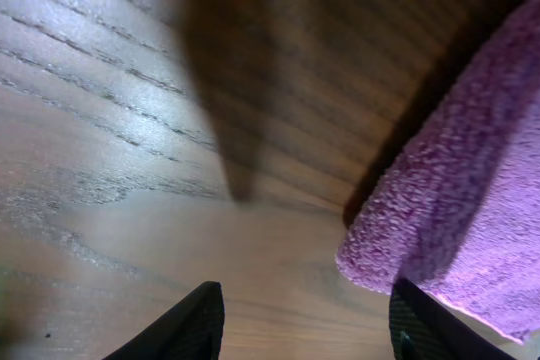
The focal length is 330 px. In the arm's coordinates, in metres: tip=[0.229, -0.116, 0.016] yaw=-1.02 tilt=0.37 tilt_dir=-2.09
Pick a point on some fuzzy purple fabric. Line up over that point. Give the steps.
Fuzzy purple fabric: pixel (488, 218)
Spot straight below the gripper: (283, 217)
Gap right in the image ≈ 0.073 m
Gap up in the image ≈ 0.000 m
Image right, in the arm's axes = (cos(yaw), sin(yaw)) = (cos(-1.02), sin(-1.02)) = (0.523, -0.852)
Image up, in the arm's axes = (-sin(yaw), cos(yaw)) = (0.852, 0.523)
Move = gap right · image right + gap up · image up = 0.073 · (0.523, -0.852) + 0.000 · (0.852, 0.523) = (0.038, -0.062) m
New position = tip + move = (0.229, -0.116) + (0.038, -0.062) = (0.267, -0.178) m
Length of the move = √(0.038² + (-0.062)²) = 0.073 m
Already lined up (within 0.02 m)? 0.073 ≥ 0.02, so no
